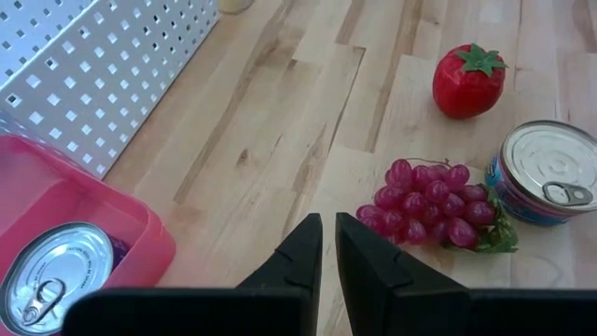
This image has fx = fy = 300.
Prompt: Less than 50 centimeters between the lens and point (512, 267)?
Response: Yes.

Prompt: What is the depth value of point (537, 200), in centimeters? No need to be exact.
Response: Close to 23 centimeters.

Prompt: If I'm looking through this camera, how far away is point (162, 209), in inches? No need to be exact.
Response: The camera is 12 inches from point (162, 209).

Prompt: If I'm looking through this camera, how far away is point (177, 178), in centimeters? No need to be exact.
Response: It's about 31 centimeters away.

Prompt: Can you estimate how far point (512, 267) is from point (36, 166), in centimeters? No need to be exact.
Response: It's about 46 centimeters.

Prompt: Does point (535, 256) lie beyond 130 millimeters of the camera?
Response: Yes.

